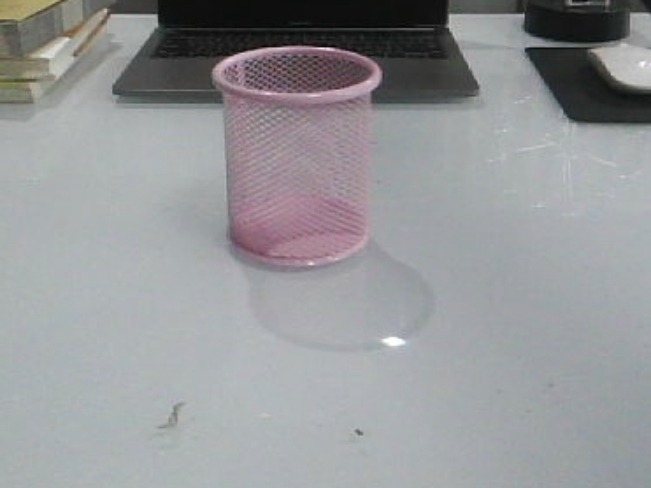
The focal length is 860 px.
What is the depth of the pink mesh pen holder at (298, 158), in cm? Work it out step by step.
Endpoints: (298, 46), (298, 269)
True size ≈ 13.1 cm
Size in pixels = 269 - 46 = 223 px
Distance from the camera = focal length × true size / size in pixels = 860 × 13.1 / 223 = 50.5 cm
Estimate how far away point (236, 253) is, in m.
0.48
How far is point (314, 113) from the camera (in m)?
0.43
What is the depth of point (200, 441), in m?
0.35
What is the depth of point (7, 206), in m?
0.54
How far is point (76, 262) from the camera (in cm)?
47.6
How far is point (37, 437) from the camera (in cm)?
34.7
